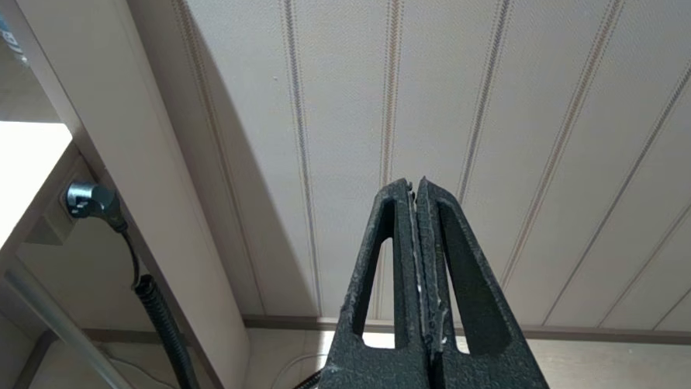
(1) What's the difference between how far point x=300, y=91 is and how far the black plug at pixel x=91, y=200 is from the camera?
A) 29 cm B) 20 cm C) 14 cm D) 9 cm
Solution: B
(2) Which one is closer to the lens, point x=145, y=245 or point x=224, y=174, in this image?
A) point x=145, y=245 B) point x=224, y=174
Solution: A
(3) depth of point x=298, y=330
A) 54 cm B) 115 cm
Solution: B
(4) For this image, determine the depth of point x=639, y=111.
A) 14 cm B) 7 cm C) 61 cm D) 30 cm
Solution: C
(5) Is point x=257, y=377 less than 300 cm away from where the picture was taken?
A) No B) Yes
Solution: B
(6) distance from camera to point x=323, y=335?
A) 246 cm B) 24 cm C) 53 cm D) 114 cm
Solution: D
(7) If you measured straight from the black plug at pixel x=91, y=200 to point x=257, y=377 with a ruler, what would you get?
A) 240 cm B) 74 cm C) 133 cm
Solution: B
